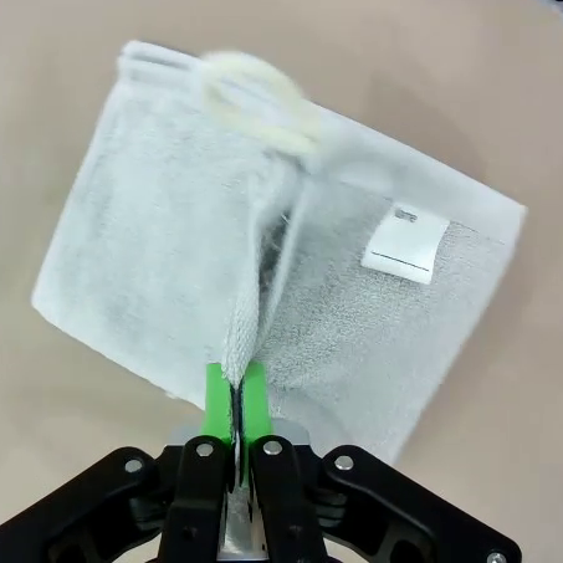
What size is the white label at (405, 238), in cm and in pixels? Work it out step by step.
True size: about 3.5 cm
Edges: (394, 275), (415, 208)
Apparent size = sqrt((415 - 394)^2 + (275 - 208)^2) = 70 px
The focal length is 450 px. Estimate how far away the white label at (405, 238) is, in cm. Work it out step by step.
Distance from the camera = focal length * true size / apparent size = 450 * 3.5 / 70 = 22.5 cm
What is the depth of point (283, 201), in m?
0.217
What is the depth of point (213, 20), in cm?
21.0
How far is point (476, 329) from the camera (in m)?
0.212
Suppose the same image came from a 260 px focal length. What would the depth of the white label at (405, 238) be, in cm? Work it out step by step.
Distance from the camera = focal length * true size / apparent size = 260 * 3.5 / 70 = 13.0 cm
